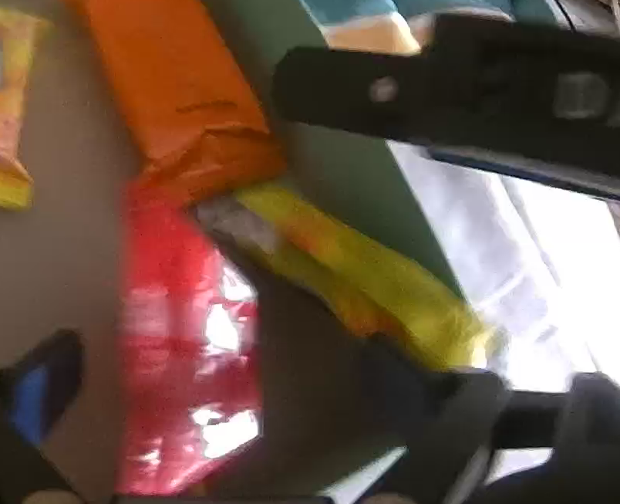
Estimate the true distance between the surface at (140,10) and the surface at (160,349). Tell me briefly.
Straight line: 15.5 cm.

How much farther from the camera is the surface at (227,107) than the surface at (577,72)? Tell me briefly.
Depth difference is 14.7 cm.

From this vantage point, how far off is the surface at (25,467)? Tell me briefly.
I'd estimate 6.5 cm.

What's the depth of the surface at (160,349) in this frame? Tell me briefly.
I'd say 13.8 cm.

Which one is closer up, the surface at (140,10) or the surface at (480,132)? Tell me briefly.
Closer: the surface at (480,132)

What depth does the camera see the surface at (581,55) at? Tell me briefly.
The depth is 7.3 cm.

